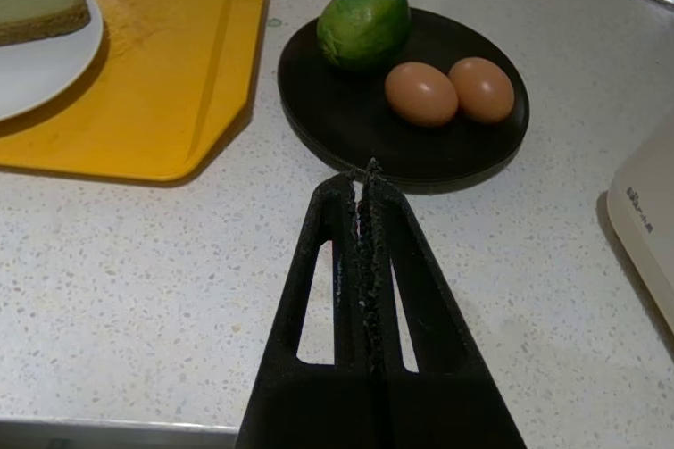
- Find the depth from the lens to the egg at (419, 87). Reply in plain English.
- I'd estimate 0.427 meters.
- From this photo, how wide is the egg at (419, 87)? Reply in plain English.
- Looks like 0.058 meters.
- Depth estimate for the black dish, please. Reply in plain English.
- 0.444 meters, roughly.
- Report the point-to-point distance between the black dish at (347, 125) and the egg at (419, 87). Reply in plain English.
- Best guess: 0.060 meters.
